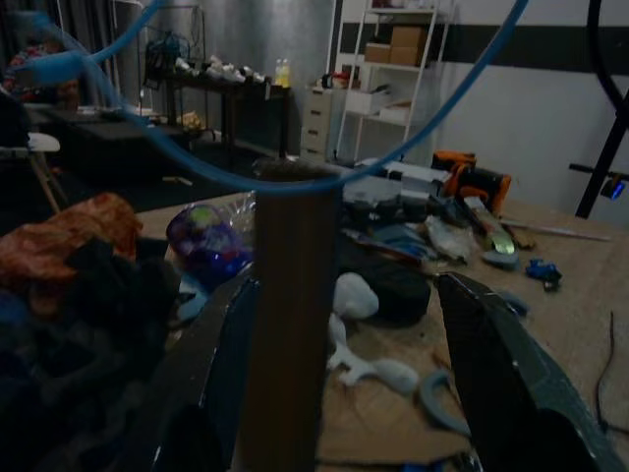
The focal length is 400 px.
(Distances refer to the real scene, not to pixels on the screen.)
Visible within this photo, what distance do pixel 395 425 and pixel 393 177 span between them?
0.60 m

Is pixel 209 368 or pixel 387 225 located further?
pixel 387 225

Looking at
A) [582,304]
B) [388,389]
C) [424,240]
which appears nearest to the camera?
[388,389]

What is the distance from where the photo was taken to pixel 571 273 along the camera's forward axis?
58.0cm

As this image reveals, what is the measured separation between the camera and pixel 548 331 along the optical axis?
1.438 ft

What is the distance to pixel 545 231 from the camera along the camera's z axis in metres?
0.73

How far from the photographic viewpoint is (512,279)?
0.55m

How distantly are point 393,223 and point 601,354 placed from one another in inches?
12.82

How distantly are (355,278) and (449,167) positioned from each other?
539 mm

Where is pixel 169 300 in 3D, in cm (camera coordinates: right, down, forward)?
(-12.1, 5.4, 32.1)

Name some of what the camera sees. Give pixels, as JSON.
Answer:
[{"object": "stick", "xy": [285, 315]}]

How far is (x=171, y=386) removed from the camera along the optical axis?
0.221 ft

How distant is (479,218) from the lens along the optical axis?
26.37 inches

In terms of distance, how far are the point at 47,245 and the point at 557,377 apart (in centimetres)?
41.4

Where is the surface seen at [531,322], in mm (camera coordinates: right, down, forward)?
(244, 101, 454)

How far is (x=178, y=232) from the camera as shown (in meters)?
0.43

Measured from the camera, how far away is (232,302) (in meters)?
0.09

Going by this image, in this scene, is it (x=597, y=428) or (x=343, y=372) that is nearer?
(x=597, y=428)
